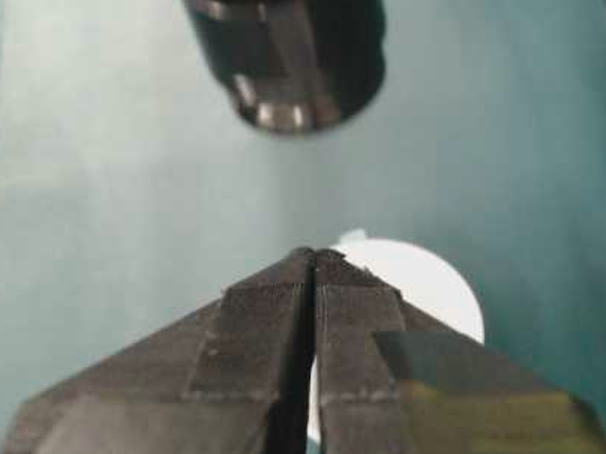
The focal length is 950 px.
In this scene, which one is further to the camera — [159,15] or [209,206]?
[159,15]

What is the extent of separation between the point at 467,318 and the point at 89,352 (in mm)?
191

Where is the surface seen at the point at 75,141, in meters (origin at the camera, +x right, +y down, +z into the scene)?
(-0.122, -0.046, 0.515)

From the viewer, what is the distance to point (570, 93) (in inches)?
18.10

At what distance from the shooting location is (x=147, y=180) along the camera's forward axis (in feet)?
1.591

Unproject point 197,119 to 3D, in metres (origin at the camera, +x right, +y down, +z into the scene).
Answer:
(-0.056, -0.057, 0.505)

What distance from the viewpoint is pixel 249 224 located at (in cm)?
45.2

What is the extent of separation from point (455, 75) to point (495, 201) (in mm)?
87

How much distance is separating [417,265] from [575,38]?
0.213 m

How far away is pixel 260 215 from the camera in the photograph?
454 millimetres

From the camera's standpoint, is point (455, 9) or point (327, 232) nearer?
point (327, 232)

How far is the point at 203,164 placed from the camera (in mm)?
484

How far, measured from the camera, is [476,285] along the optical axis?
0.403 metres

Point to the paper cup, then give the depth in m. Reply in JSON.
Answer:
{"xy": [438, 288], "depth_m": 0.325}

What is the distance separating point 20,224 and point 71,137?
6.0 centimetres

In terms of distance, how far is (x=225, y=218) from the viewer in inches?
18.04

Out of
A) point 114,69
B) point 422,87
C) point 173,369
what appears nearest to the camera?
point 173,369

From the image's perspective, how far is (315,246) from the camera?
0.435m
